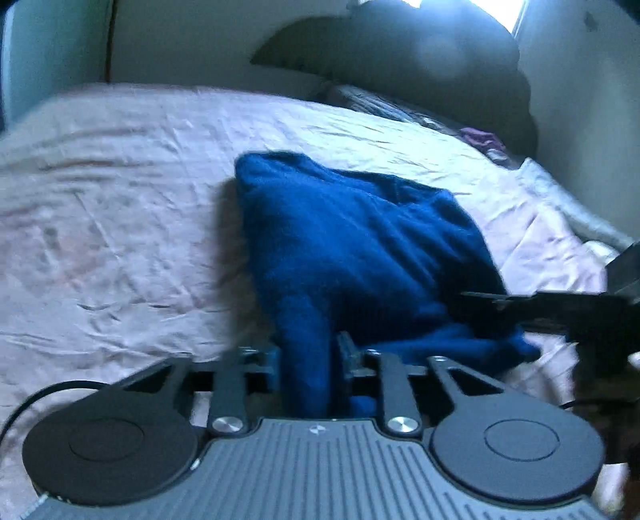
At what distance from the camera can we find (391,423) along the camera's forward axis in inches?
2.38

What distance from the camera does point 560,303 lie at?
0.14m

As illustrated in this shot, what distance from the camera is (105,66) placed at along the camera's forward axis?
90.0cm

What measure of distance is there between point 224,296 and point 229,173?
16.7cm

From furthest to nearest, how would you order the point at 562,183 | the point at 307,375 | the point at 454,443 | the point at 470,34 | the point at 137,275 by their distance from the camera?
1. the point at 562,183
2. the point at 470,34
3. the point at 137,275
4. the point at 307,375
5. the point at 454,443

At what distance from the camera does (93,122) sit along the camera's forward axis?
322 mm

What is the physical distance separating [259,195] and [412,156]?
1.375 feet

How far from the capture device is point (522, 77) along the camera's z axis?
127.8 cm

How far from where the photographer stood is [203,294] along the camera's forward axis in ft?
0.60

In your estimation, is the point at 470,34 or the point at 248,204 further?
the point at 470,34

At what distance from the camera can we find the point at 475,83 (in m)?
1.31

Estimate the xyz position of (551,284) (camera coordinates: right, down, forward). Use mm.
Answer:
(341, 26, 333)

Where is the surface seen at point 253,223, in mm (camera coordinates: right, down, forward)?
(-42, -29, 196)

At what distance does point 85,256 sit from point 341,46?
1457mm

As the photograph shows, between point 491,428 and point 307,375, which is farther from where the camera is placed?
point 307,375

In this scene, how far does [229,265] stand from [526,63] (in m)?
2.19

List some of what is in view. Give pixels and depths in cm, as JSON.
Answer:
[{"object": "dark headboard", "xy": [400, 52], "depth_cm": 118.2}, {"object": "dark blue garment", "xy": [360, 240], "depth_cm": 19.5}, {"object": "pink bedsheet", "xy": [120, 200], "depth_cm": 22.2}]

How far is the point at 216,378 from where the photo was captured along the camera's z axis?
0.08m
